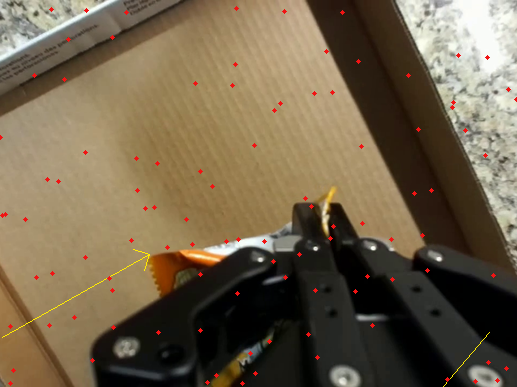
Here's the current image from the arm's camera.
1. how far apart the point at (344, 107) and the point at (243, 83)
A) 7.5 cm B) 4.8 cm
A) 7.5 cm
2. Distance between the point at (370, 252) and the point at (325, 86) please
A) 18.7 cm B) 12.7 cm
A) 18.7 cm
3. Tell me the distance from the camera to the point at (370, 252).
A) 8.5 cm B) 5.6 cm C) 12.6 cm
C) 12.6 cm
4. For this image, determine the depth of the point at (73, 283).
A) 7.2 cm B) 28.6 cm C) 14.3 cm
B) 28.6 cm
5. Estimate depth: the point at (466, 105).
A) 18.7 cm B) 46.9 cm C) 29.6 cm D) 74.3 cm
C) 29.6 cm
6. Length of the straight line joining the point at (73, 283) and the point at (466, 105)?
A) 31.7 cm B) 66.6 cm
A) 31.7 cm
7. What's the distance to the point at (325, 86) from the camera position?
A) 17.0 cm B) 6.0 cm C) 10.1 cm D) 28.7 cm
D) 28.7 cm
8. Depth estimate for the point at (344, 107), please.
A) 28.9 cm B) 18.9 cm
A) 28.9 cm
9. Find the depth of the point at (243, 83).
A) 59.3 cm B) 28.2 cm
B) 28.2 cm
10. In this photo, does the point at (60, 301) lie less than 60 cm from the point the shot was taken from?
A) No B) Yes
B) Yes
